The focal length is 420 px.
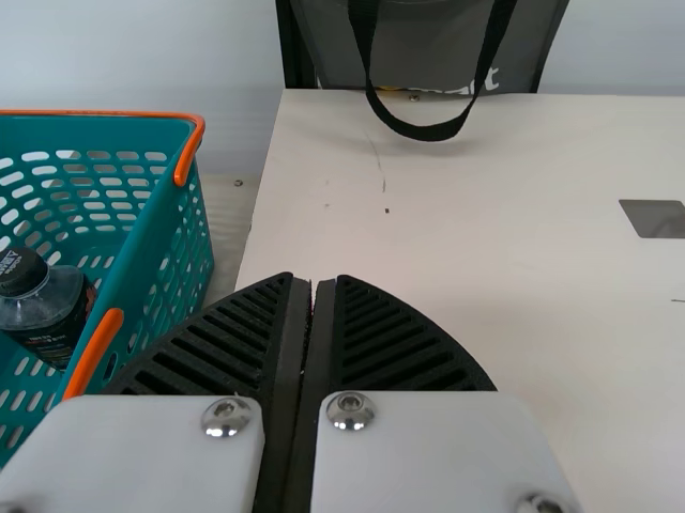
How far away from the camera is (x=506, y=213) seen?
0.398m

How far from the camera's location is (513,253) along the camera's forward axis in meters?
0.366

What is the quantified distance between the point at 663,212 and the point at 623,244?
0.069 meters

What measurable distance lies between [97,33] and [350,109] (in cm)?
46.4

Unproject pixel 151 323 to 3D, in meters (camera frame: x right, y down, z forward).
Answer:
(-0.157, 0.060, 0.342)

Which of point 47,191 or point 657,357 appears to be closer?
point 657,357

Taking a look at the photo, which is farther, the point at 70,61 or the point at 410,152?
the point at 70,61

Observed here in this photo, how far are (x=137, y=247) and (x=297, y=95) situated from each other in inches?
12.66

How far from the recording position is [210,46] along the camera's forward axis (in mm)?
676

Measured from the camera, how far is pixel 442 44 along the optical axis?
1.281 feet

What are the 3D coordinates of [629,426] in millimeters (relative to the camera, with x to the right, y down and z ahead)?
(188, 116, 271)

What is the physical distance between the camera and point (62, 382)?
0.762 ft

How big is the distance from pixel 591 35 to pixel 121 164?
0.718m

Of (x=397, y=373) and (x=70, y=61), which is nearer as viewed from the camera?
(x=397, y=373)

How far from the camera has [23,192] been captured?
0.473 m

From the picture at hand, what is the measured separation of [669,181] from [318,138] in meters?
0.374

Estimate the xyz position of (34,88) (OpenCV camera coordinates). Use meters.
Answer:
(-0.545, -0.287, 0.731)

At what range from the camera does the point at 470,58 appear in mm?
436

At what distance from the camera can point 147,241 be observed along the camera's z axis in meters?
0.311

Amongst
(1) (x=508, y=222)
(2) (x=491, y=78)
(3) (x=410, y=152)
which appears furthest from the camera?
(2) (x=491, y=78)

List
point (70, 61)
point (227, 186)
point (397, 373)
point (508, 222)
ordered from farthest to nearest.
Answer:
point (70, 61) → point (227, 186) → point (508, 222) → point (397, 373)

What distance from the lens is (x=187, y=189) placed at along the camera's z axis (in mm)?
394

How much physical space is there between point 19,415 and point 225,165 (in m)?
0.561
